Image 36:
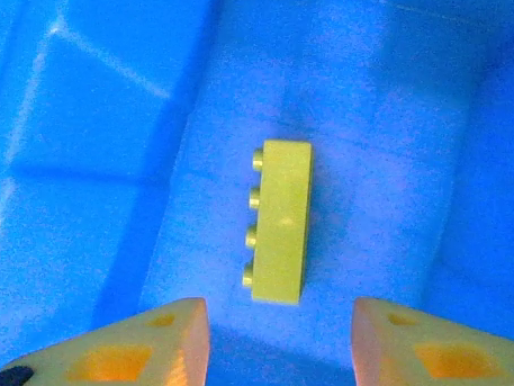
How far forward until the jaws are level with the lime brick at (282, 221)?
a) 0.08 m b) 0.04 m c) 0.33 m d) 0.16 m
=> a) 0.08 m
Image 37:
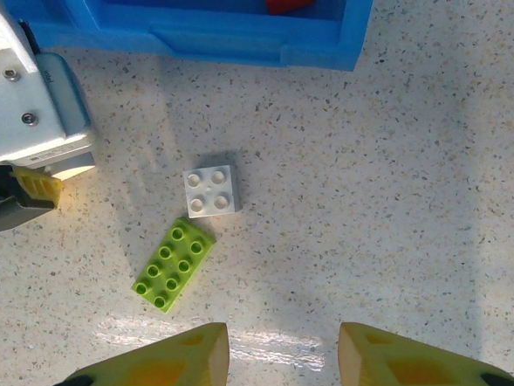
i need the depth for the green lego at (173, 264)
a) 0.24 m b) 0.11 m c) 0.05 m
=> a) 0.24 m
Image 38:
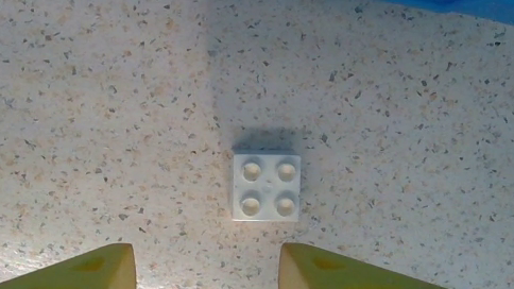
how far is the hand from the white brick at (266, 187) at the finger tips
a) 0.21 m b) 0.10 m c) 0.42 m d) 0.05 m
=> b) 0.10 m
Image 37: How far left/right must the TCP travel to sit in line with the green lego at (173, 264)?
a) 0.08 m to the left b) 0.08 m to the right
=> a) 0.08 m to the left
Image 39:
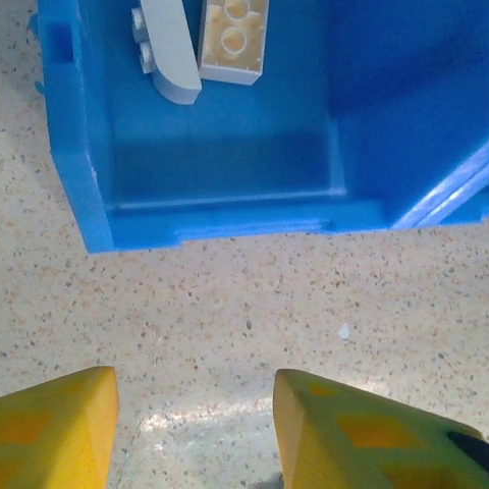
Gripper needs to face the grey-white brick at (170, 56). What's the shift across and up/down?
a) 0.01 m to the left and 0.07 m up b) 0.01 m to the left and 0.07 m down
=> a) 0.01 m to the left and 0.07 m up
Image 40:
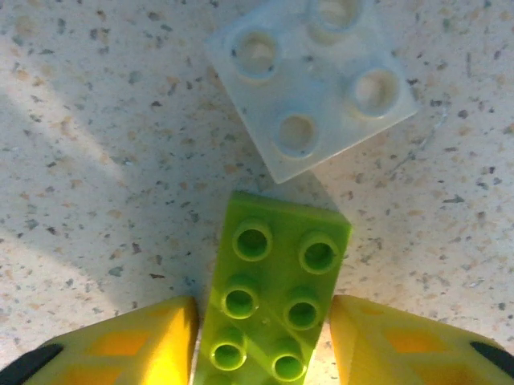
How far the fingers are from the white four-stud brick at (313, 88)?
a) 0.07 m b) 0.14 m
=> a) 0.07 m
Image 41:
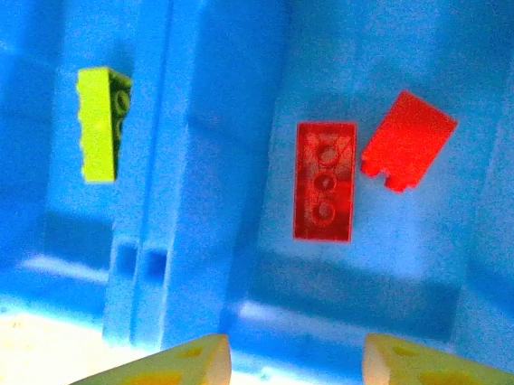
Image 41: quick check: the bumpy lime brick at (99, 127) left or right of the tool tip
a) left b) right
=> a) left
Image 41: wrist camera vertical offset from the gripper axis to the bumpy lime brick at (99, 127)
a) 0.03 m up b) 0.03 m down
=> a) 0.03 m up
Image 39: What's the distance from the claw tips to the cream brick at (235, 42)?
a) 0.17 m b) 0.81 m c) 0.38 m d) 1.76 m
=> a) 0.17 m
